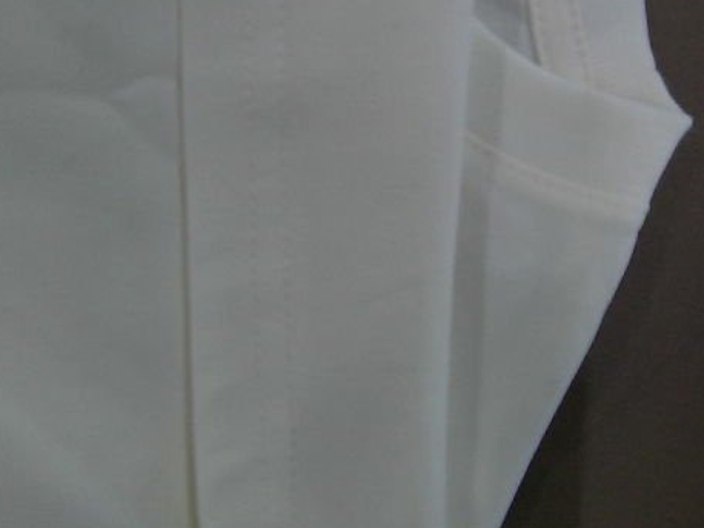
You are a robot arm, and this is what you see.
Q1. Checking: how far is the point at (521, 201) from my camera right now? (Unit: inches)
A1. 5.8 inches.

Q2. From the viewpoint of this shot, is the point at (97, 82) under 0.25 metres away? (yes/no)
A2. Yes.

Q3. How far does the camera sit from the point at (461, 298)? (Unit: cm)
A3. 14.6 centimetres.

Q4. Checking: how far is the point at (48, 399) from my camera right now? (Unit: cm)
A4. 13.6 centimetres.

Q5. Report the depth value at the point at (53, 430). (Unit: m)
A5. 0.136 metres.

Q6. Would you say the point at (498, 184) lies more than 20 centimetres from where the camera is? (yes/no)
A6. No.

